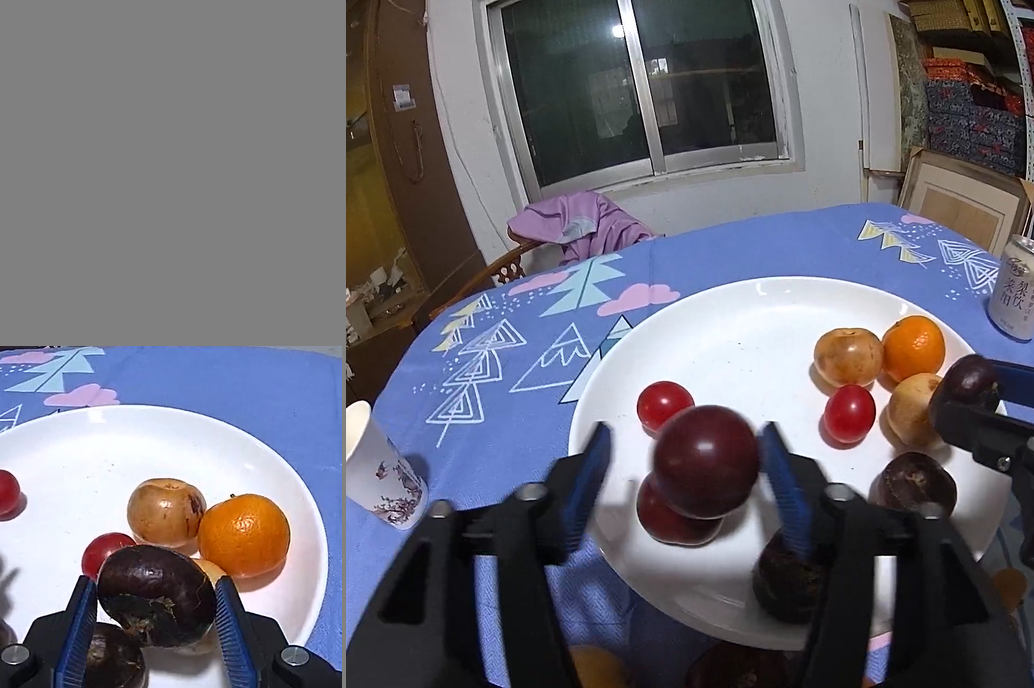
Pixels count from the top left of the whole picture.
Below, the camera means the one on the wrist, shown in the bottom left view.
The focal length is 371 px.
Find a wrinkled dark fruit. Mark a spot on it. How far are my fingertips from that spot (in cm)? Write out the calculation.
Where the fingertips would meet: at (159, 594), depth ≈ 12.9 cm
Wrinkled dark fruit: at (158, 597), depth ≈ 10.7 cm
Ahead = object depth - fingertip depth = 10.7 - 12.9 = -2.2 cm
Right of the fingertips ≈ -0.1 cm
Down from the fingertips ≈ -0.6 cm
Total distance = √(ahead² + right² + down²) = √((-2.2)² + (-0.1)² + (-0.6)²) = 2.3 cm
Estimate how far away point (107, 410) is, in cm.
28.9
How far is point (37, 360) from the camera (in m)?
0.477
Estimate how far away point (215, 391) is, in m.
0.369
